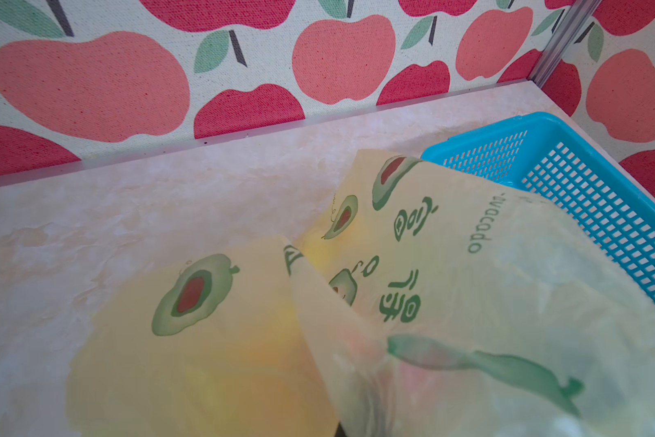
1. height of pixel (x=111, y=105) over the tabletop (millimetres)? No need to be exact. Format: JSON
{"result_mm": 50}
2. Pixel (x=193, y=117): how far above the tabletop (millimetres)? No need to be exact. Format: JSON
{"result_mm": 15}
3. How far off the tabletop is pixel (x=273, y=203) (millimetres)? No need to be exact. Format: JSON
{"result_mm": 0}
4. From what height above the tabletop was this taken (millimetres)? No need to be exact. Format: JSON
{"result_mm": 330}
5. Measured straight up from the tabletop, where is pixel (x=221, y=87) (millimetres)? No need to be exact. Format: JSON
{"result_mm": 54}
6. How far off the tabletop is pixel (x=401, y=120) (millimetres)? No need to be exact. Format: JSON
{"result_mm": 0}
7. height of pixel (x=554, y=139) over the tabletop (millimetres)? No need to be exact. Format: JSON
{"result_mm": 87}
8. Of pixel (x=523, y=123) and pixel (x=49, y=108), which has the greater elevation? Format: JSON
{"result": "pixel (x=523, y=123)"}
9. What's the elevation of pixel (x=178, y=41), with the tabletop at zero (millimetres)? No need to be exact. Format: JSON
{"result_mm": 115}
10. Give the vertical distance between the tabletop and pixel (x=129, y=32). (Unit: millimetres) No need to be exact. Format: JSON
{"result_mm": 128}
